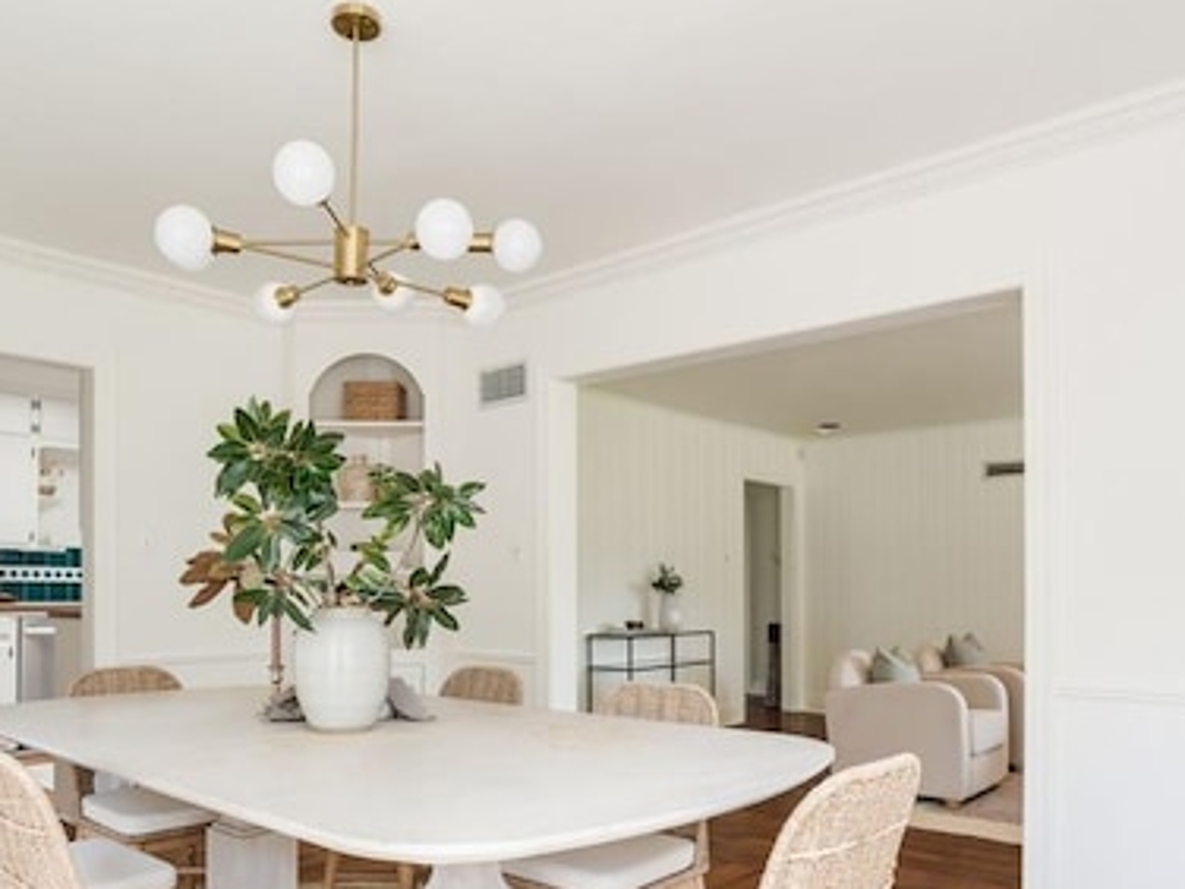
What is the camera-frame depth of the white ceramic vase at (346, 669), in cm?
215.2
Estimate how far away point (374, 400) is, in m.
4.64
